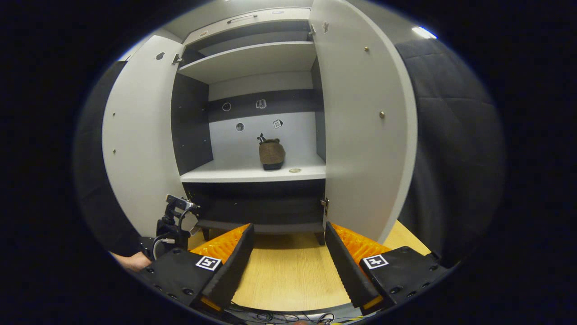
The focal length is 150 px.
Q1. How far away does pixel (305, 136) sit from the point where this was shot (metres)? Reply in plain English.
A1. About 0.609 m from the camera.

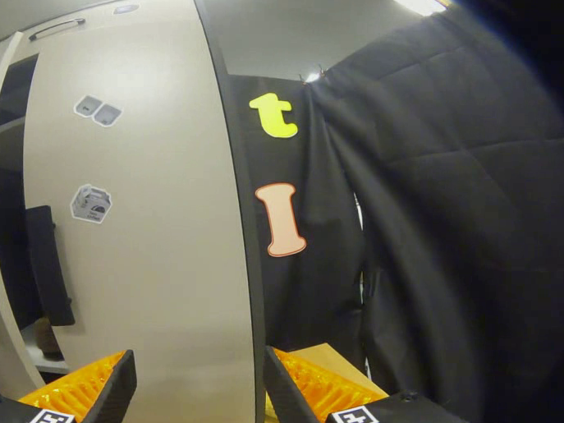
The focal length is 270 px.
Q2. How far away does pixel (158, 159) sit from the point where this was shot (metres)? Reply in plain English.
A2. About 0.250 m from the camera.

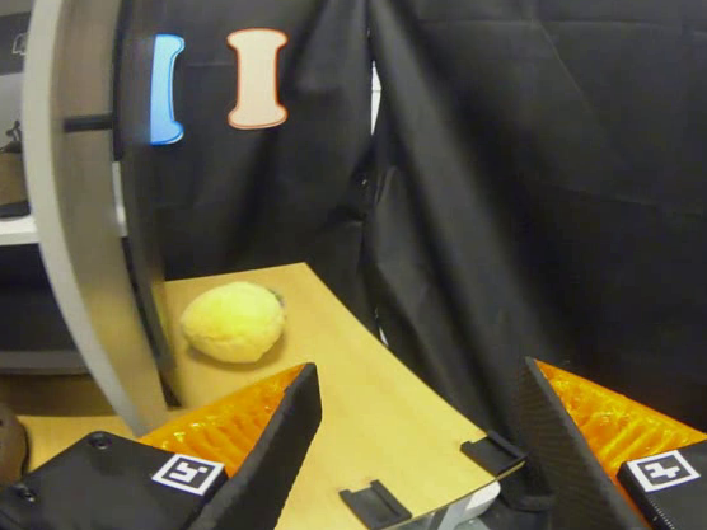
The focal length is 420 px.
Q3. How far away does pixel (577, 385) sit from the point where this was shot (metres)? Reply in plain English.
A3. About 0.118 m from the camera.

